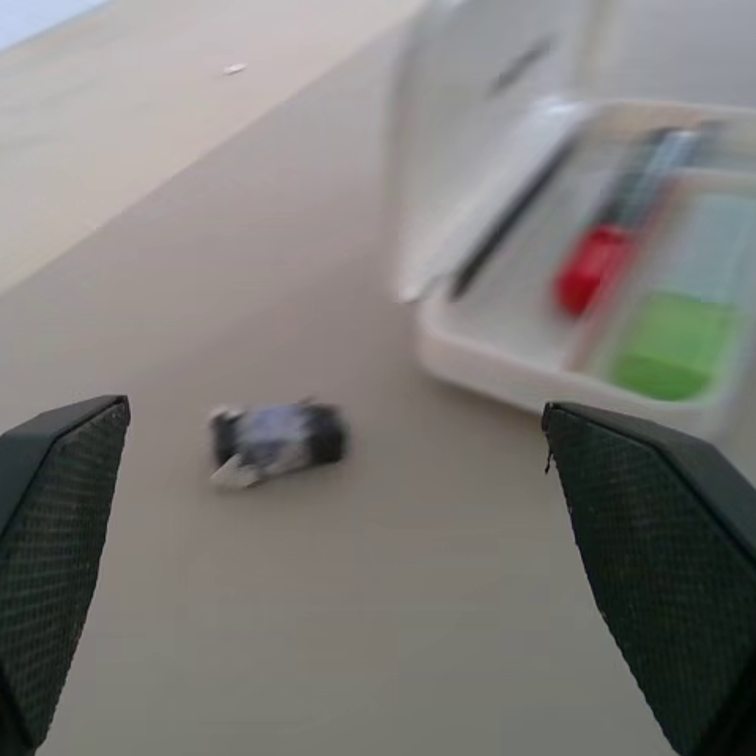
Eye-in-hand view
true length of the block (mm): 41
